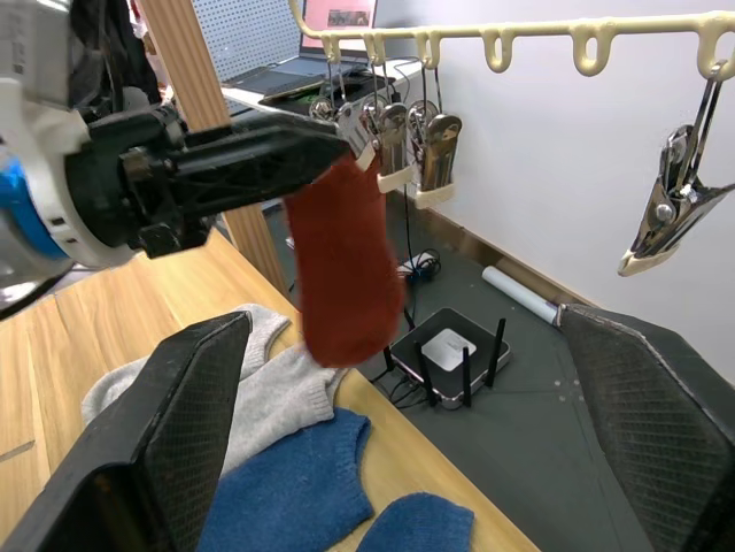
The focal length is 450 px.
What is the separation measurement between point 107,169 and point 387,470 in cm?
24.3

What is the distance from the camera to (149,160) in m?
0.166

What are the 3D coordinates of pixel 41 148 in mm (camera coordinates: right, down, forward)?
(-116, -45, 157)

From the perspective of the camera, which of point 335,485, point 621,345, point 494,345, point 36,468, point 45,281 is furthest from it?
point 494,345

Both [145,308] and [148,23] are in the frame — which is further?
[145,308]

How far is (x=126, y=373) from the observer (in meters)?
0.404

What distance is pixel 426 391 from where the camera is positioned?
3.242 ft

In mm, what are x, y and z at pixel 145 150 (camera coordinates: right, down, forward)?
(-85, -48, 170)

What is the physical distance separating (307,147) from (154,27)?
13.44 inches

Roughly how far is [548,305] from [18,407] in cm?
105.6

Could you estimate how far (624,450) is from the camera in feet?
0.259

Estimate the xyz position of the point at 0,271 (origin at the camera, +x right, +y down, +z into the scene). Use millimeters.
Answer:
(-146, -1, 177)

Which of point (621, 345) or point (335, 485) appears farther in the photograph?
point (335, 485)

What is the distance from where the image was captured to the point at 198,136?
18.2 centimetres

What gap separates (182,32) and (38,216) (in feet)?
1.091

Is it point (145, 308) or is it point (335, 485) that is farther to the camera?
point (145, 308)

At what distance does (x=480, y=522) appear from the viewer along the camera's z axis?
0.873ft

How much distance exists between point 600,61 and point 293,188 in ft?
0.385

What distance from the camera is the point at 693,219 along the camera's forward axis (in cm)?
13.3

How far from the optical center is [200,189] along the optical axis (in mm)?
172

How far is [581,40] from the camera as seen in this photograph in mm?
133

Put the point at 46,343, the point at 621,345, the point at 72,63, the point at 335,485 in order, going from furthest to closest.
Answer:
1. the point at 46,343
2. the point at 335,485
3. the point at 72,63
4. the point at 621,345

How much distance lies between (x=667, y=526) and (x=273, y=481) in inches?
10.86
